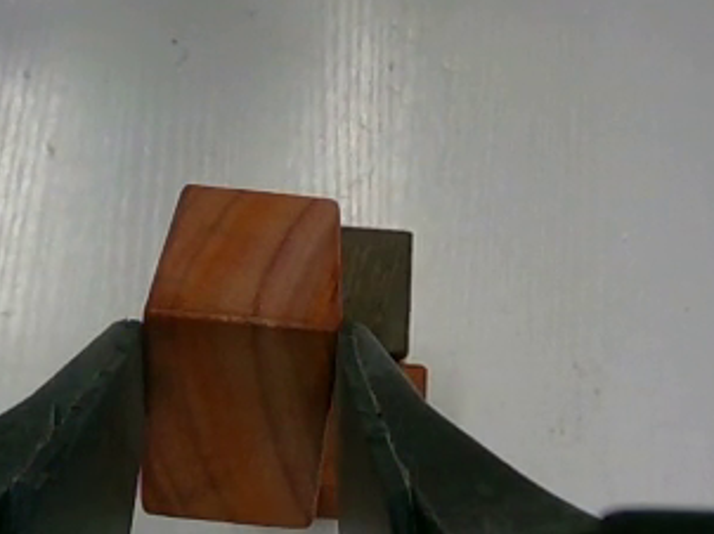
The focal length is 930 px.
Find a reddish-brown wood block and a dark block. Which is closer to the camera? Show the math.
Reddish-brown wood block: pixel (242, 355), depth ≈ 14.1 cm
Dark block: pixel (384, 289), depth ≈ 22.1 cm
Comparison: 14.1 < 22.1
Closer to the camera: reddish-brown wood block
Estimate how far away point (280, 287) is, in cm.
14.5
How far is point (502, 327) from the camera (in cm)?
31.9
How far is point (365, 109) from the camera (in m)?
0.337
